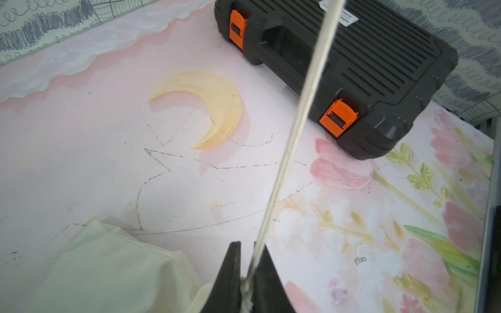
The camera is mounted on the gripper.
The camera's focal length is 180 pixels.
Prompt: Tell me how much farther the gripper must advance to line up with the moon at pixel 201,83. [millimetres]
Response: 266

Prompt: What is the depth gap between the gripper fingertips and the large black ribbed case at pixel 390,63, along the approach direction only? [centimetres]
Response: 23.5

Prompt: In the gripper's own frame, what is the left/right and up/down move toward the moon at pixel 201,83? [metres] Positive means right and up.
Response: (-0.081, 0.050)

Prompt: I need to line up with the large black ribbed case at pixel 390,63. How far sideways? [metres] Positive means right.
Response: 0.220

